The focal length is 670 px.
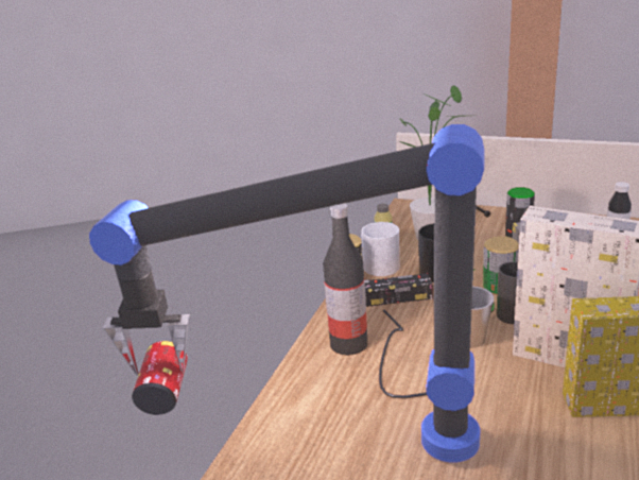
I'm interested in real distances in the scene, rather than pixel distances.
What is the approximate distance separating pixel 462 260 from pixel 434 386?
207 mm

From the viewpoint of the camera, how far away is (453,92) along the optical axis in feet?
5.19

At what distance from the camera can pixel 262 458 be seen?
3.550ft

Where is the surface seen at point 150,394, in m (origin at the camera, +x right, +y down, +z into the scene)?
(-0.276, 0.252, 1.099)

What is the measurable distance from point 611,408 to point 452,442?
281mm

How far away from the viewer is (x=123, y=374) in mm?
2533

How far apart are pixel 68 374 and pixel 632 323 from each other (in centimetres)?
213.7

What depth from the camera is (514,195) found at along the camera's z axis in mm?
1618

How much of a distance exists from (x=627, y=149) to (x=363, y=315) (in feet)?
3.05

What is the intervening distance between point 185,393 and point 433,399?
157.9 centimetres

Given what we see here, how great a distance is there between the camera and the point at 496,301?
56.48 inches

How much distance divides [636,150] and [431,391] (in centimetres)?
108.8

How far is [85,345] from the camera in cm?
272.3

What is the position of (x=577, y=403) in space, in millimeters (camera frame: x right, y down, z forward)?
(420, 265, 1094)

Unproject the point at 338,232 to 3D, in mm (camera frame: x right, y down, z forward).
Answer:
(34, -14, 1211)

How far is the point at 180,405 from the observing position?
2.35 m

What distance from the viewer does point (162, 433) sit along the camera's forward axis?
222.8 cm

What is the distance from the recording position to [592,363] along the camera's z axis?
1.06m
